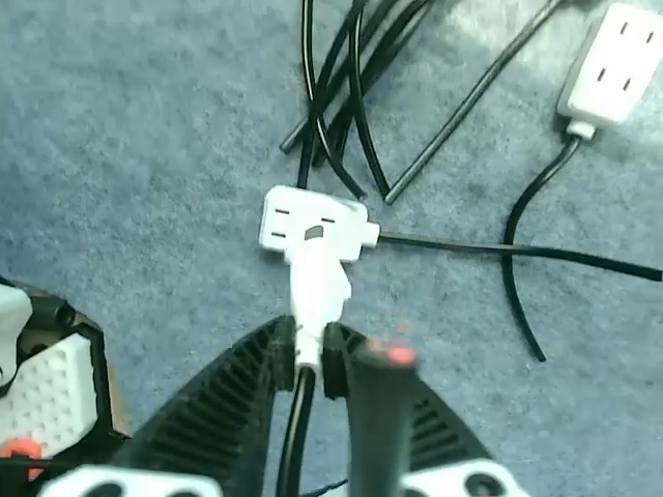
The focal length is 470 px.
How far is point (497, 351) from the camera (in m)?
0.244
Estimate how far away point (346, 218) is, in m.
0.217
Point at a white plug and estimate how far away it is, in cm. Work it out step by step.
Position in the image: (291, 209)
Endpoints: (262, 215), (378, 235)
Span in pixels = √((378 - 262)² + (235 - 215)²) = 118 px
Real span ≈ 5.7 cm
Distance from the camera = focal length · real span / span in pixels = 470 · 5.7 / 118 = 22.7 cm
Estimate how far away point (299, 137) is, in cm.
23.0
